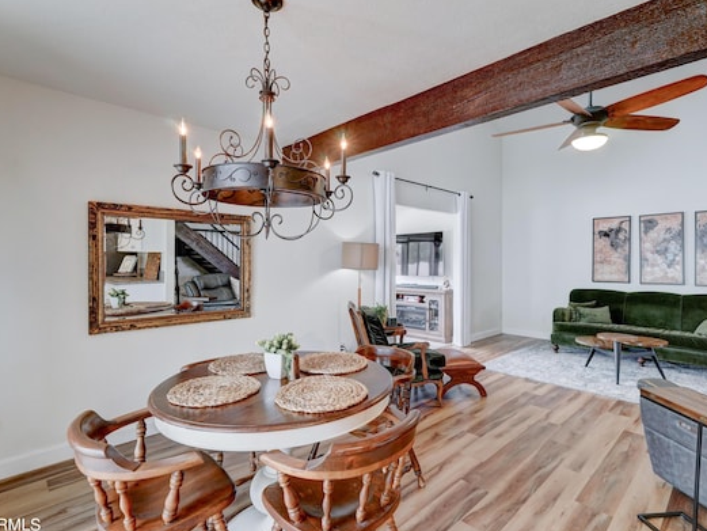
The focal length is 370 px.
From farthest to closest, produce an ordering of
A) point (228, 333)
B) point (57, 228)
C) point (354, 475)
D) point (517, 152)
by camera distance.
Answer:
point (517, 152)
point (228, 333)
point (57, 228)
point (354, 475)

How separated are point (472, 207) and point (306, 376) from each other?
17.4ft

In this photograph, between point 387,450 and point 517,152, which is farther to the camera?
point 517,152

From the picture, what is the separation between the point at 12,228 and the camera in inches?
103

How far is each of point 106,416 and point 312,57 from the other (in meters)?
2.94

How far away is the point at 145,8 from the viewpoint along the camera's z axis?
5.78ft

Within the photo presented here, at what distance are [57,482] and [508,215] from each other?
7.24 m

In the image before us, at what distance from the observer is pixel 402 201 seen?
5289 millimetres

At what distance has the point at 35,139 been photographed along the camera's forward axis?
2672mm

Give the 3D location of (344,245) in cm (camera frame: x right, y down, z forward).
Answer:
(-9, -23, 423)

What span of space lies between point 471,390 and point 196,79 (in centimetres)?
388

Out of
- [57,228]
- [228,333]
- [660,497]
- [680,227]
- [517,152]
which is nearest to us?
[660,497]

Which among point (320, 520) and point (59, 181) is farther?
point (59, 181)

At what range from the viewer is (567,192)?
6.39 metres

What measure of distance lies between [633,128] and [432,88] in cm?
248

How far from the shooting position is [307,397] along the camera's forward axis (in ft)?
5.67

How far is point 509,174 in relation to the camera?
7153mm

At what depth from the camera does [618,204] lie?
5833 millimetres

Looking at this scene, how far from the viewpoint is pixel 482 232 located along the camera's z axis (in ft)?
22.2

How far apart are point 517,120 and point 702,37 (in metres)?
5.07

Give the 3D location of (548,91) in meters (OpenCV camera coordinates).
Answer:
(1.03, -0.91, 1.87)

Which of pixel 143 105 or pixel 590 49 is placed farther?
pixel 143 105

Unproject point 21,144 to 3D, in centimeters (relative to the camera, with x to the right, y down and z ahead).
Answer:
(-220, -81, 262)
